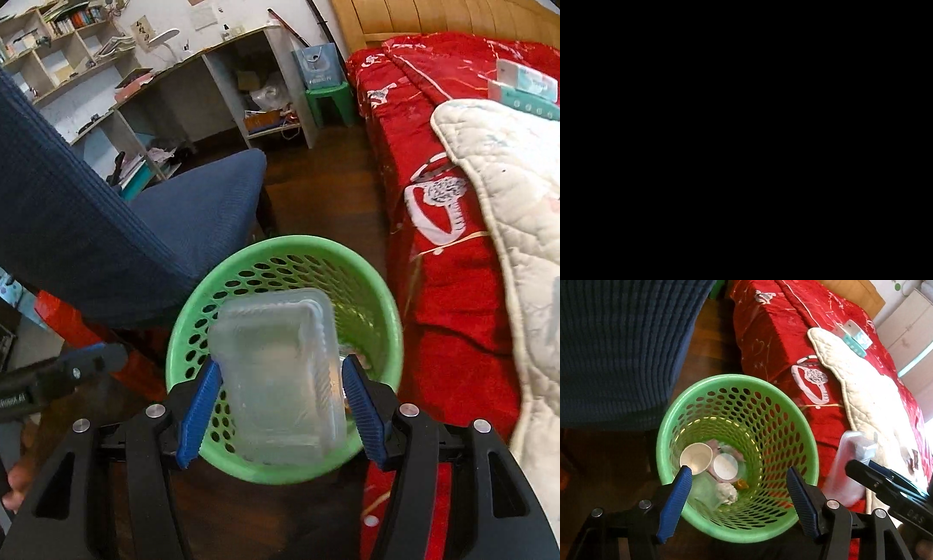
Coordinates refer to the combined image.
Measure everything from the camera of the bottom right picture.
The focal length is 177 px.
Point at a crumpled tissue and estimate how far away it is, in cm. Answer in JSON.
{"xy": [726, 492], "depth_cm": 40.0}
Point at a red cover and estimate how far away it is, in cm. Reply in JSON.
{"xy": [781, 333], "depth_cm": 51.0}
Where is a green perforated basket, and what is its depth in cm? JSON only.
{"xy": [738, 381], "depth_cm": 30.2}
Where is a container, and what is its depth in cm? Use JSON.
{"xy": [845, 482], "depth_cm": 17.0}
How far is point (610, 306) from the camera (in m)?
0.077
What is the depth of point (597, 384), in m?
0.151
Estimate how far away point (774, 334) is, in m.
0.523
